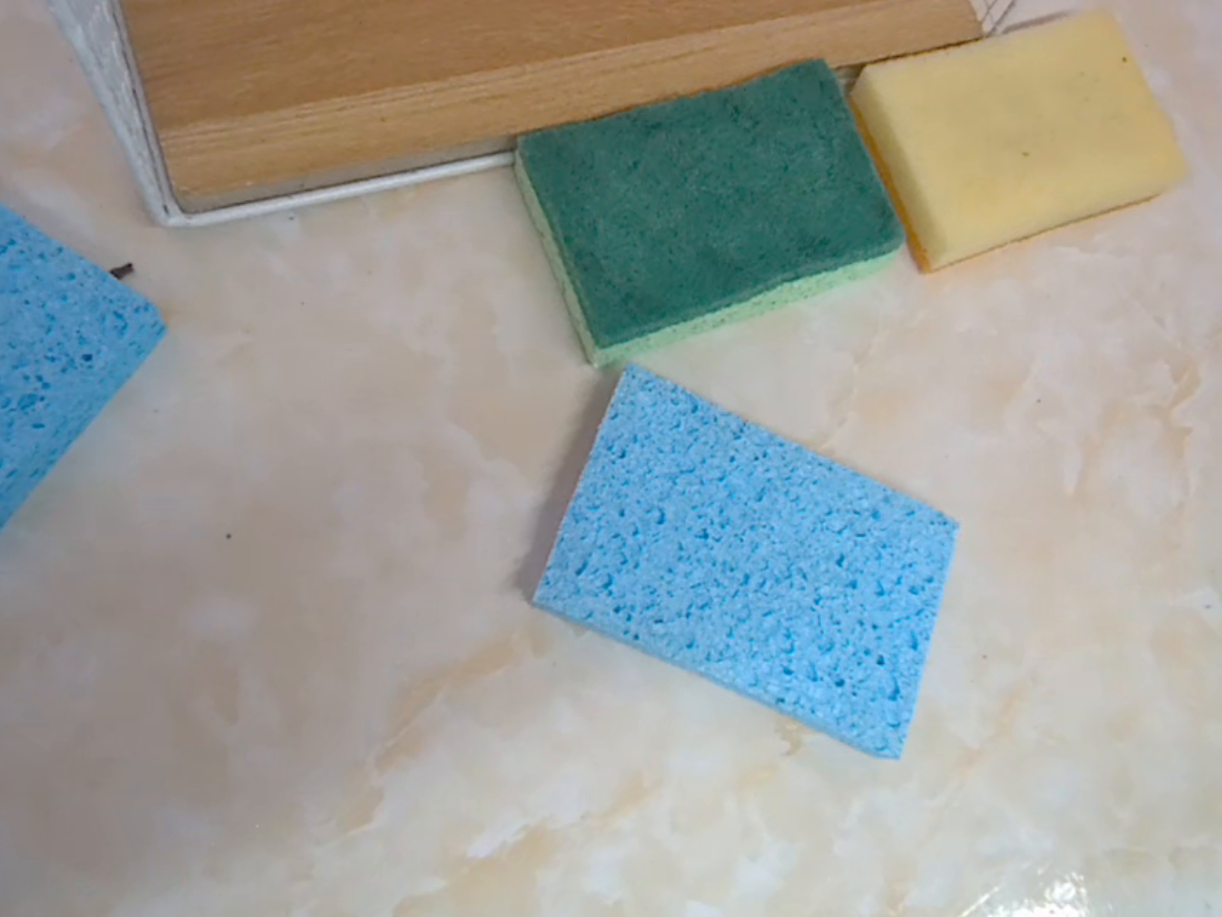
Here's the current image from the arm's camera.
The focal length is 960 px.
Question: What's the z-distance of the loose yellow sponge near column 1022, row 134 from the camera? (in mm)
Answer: 350 millimetres.

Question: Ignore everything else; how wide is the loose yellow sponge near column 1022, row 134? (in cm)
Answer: 7.3 centimetres.

